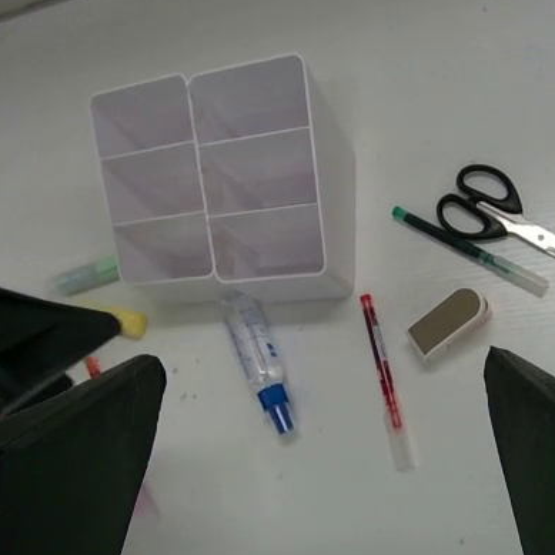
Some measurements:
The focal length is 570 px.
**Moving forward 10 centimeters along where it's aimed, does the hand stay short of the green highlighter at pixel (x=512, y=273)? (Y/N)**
Y

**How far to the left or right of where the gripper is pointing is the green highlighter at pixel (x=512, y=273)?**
right by 13.7 centimeters

